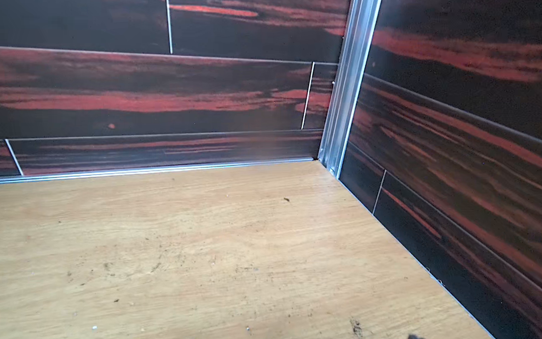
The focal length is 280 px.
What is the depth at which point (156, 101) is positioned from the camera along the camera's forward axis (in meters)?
0.428

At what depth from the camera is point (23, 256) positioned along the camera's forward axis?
0.267 metres

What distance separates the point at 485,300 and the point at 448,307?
0.079 metres

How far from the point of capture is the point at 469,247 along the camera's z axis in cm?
32.1

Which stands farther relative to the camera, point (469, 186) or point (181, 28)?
point (181, 28)

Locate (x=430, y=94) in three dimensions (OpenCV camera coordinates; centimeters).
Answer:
(20.2, -8.6, 36.9)

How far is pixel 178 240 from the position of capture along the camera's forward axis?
307mm

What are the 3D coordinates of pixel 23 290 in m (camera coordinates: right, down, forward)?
(-0.218, 0.100, 0.233)

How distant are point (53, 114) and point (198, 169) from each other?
20.7cm

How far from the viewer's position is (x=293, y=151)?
55.9 centimetres

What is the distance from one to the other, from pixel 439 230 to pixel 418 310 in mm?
136

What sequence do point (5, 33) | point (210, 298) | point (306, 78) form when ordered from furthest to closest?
point (306, 78) > point (5, 33) > point (210, 298)

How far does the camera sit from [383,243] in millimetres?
340

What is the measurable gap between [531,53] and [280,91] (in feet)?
1.034

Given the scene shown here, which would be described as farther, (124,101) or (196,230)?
(124,101)

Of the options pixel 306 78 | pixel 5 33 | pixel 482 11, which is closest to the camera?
pixel 482 11

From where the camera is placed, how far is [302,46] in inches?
18.58

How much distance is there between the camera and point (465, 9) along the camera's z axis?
326 millimetres

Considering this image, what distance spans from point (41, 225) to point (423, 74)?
1.618ft

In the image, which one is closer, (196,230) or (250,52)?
(196,230)

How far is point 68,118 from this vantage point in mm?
400

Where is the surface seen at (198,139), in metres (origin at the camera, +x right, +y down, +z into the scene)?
(-0.124, -0.045, 0.481)

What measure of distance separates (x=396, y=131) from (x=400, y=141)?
1.6 cm
